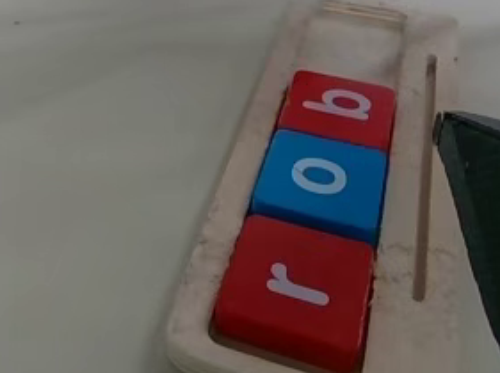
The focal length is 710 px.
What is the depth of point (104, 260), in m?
0.175
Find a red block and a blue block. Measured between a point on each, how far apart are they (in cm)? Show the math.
Red block: at (296, 290), depth: about 15.0 cm
Blue block: at (322, 183), depth: about 17.7 cm
Gap across the image: about 2.3 cm
Depth gap = 17.7 - 15.0 = 2.7 cm
Distance = sqrt(gap across the image^2 + depth gap^2) = sqrt(2.3^2 + 2.7^2) = 3.5 cm
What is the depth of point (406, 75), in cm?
22.4
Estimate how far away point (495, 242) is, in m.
0.087
